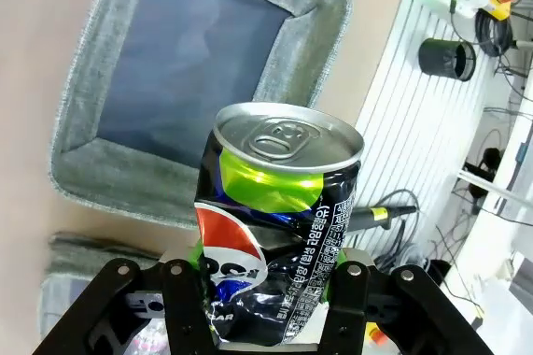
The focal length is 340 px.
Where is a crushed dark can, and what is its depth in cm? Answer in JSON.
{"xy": [279, 170], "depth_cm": 9.5}
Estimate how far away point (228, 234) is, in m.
0.104
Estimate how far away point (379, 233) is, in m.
0.696
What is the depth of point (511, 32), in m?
0.679
